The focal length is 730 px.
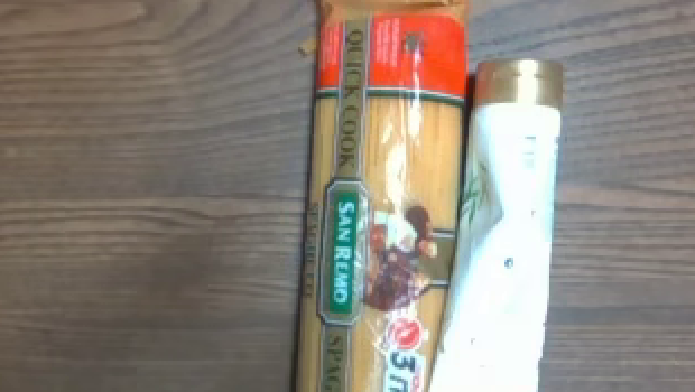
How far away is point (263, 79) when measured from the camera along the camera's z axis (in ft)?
1.45

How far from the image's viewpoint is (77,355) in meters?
0.43

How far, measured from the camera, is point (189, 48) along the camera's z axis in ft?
1.45

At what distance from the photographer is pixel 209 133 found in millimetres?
440

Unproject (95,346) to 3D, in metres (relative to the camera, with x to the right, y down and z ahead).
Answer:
(-0.153, 0.091, 0.431)

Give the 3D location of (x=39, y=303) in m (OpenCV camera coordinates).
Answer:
(-0.189, 0.066, 0.431)

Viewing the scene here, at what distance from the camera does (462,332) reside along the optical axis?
400mm

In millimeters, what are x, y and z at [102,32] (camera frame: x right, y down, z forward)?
(-154, -102, 441)

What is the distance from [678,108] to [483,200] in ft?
0.47

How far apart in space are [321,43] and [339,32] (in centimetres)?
1.4

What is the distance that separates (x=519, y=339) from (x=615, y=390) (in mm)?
75

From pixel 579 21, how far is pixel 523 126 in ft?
0.33

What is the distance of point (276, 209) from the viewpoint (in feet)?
1.44

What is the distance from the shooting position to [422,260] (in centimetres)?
40.5

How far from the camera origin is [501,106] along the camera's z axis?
404 mm

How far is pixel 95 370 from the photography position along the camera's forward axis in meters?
0.43

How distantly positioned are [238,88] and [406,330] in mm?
175

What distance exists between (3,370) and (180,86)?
205 mm

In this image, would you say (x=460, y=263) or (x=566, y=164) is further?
(x=566, y=164)

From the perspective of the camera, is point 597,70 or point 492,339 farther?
point 597,70
